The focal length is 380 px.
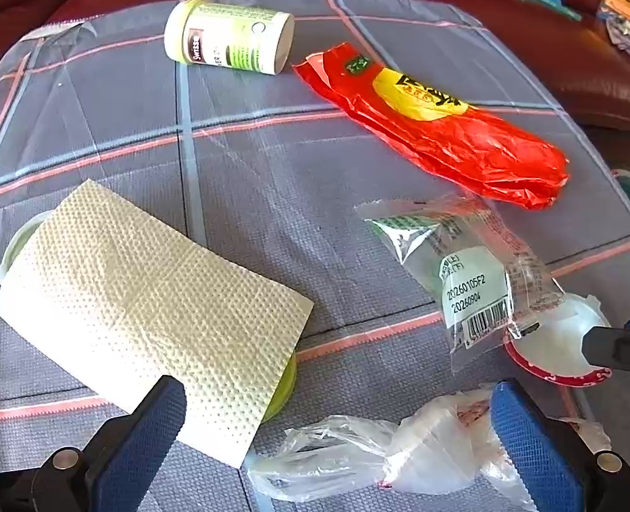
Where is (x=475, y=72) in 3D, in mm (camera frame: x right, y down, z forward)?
(152, -180, 314)

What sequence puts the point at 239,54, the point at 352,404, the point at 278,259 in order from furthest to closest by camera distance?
the point at 239,54
the point at 278,259
the point at 352,404

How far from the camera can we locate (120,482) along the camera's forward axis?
6.7 centimetres

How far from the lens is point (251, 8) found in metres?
0.235

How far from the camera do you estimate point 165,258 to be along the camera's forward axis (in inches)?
6.37

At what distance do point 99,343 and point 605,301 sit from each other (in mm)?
288

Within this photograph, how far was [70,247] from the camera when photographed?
14.8 centimetres

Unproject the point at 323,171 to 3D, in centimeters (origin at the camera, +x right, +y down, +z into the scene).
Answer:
(0.5, -5.0, 22.0)

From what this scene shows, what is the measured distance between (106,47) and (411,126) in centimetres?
29.3

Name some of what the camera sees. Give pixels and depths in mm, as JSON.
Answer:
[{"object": "snack bag", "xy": [440, 130], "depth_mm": 244}, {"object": "bottle", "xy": [226, 36], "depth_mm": 232}, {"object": "paper towel", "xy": [149, 309], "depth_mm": 144}, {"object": "cup", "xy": [562, 344], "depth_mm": 160}, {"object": "table", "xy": [249, 196], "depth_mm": 206}, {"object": "wrapper", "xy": [469, 272], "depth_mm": 153}]

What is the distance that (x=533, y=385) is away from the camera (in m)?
0.165

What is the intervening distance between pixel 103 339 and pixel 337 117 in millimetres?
198

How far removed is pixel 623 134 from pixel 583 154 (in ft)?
2.618

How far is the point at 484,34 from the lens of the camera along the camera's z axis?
1.223 feet

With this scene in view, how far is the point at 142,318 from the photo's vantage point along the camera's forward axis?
14.0 centimetres

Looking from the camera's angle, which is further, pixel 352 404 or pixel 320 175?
pixel 320 175

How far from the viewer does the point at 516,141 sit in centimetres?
22.9

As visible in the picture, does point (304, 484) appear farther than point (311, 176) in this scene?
No
